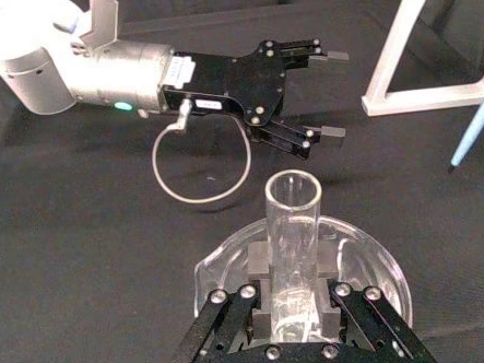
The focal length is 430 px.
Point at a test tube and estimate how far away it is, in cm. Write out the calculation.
Location: (294, 191)
Endpoints: (269, 255), (316, 255)
Span in the image = 316 - 269 = 47 px
Actual span: about 1.5 cm
Depth = focal length * actual span / span in the image = 430 * 1.5 / 47 = 13.7 cm
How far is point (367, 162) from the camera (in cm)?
43.8
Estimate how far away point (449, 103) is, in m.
0.500
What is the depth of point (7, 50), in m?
0.331
